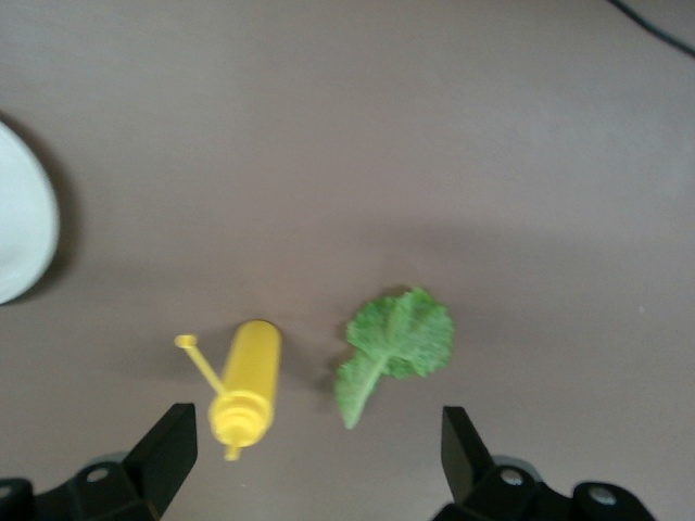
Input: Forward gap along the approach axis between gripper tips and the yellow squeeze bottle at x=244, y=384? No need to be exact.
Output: Approx. 17 centimeters
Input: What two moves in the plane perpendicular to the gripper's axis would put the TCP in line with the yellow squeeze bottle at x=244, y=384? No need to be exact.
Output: Left 7 centimeters; down 6 centimeters
